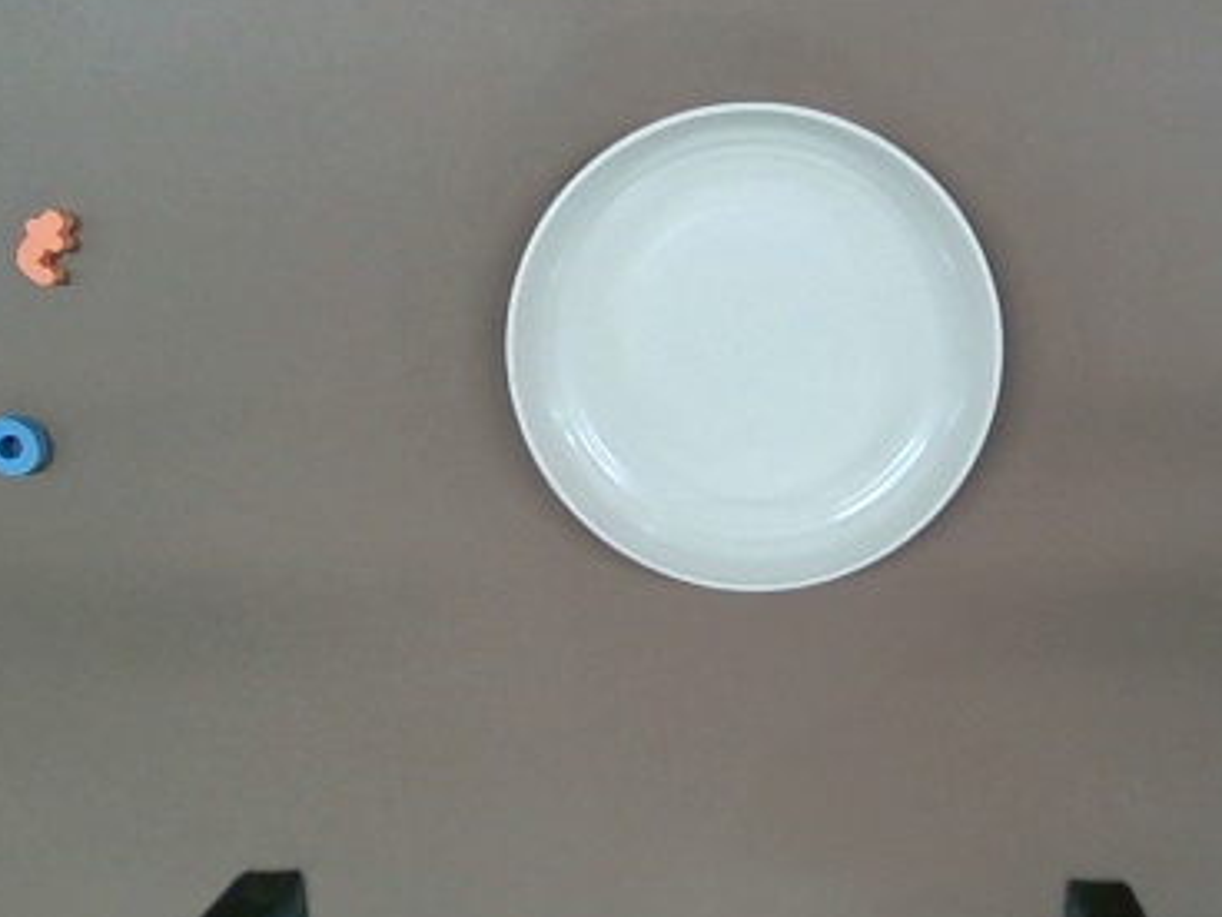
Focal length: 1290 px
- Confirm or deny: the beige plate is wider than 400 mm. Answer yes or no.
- no
